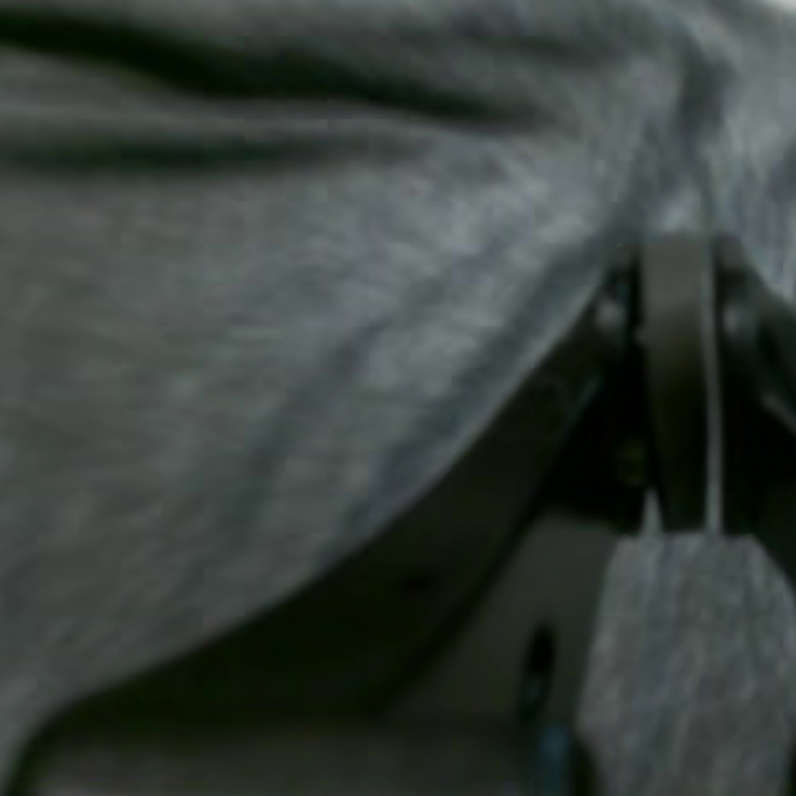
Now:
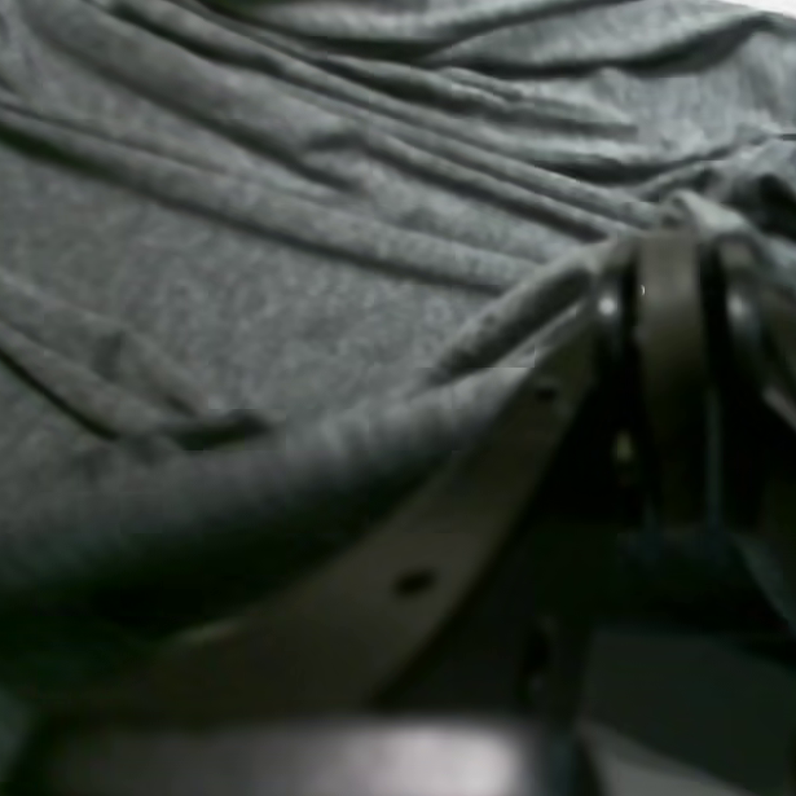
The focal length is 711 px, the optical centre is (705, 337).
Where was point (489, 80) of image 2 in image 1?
out of view
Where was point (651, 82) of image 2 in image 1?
out of view
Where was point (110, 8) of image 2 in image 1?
out of view
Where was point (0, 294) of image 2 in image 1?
out of view
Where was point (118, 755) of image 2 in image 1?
on the gripper
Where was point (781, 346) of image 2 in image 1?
on the gripper
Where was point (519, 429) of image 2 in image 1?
on the gripper
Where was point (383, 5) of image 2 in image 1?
out of view
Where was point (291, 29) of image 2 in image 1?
out of view
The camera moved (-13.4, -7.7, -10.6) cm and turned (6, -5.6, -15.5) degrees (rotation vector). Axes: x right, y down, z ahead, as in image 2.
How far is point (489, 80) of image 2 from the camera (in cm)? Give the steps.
In image 1: out of view, so can't triangulate
Estimated depth ≈ 31.3 cm
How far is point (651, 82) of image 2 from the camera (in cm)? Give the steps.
In image 1: out of view, so can't triangulate
Estimated depth ≈ 33.2 cm
